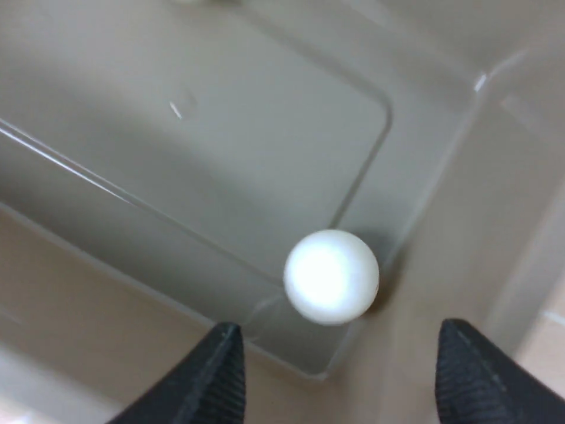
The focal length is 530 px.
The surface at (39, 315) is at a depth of nineteen centimetres.
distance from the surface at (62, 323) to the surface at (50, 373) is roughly three centimetres
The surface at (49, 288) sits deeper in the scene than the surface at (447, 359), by ten centimetres.
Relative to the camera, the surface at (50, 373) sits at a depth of sixteen centimetres.
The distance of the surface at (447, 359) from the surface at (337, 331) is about fourteen centimetres.
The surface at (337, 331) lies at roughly twenty-four centimetres from the camera.
